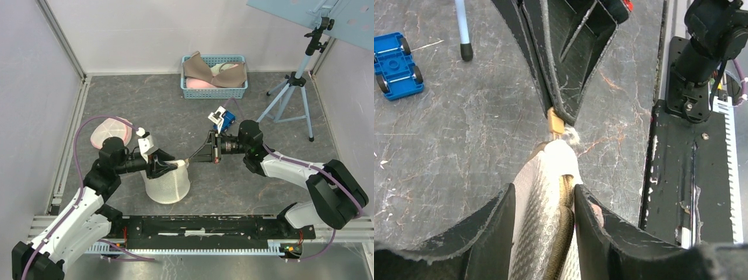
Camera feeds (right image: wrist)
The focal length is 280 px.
Query: Is the gap between the fingertips and the blue toy car @ <393, 66> smaller than 60 cm? Answer yes or no.
Result: yes
